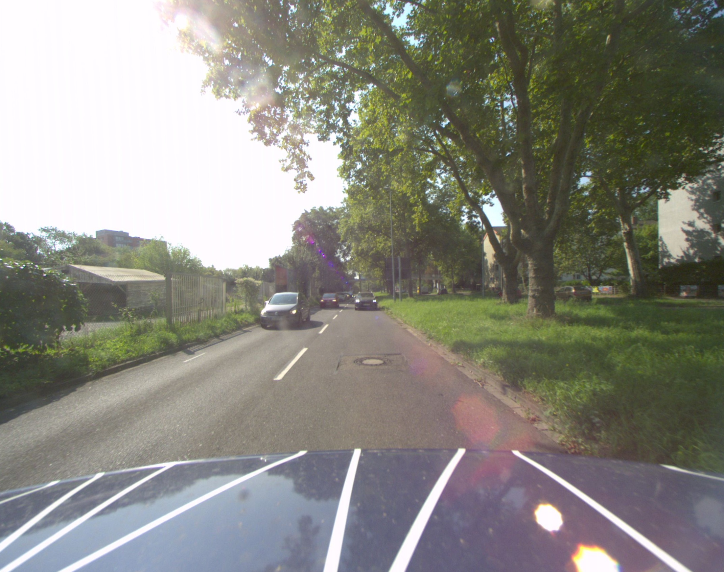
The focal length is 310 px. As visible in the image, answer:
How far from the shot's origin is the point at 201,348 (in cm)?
946

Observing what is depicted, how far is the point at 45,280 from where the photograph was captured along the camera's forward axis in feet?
20.3

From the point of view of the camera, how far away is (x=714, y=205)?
90.2ft

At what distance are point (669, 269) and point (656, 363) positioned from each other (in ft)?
122

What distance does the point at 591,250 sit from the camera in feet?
123

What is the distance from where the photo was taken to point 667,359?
519 cm

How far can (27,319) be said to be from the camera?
563 cm

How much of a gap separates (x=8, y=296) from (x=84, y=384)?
6.67 feet

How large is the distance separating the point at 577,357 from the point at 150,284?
21.3 m

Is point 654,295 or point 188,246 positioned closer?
point 654,295

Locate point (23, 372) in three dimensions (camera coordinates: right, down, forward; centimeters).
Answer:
(-618, 159, 549)

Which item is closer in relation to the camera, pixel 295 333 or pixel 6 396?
pixel 6 396

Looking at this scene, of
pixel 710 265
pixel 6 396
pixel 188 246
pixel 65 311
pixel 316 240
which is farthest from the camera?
pixel 316 240

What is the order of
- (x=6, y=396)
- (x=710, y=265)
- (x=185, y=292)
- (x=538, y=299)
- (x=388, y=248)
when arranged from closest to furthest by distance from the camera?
1. (x=6, y=396)
2. (x=538, y=299)
3. (x=185, y=292)
4. (x=710, y=265)
5. (x=388, y=248)

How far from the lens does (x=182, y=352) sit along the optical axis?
8621mm

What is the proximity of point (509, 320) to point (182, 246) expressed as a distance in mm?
34615

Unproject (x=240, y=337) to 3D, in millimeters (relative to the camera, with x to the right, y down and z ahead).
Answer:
(-4598, 1961, 11525)

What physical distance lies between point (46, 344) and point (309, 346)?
19.2 feet

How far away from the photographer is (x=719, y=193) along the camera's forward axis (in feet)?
88.4

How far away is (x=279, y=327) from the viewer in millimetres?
13032

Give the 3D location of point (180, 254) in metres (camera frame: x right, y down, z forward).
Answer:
(-18.51, -3.15, 31.21)

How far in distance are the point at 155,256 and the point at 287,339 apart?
28255 millimetres

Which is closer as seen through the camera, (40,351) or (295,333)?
(40,351)
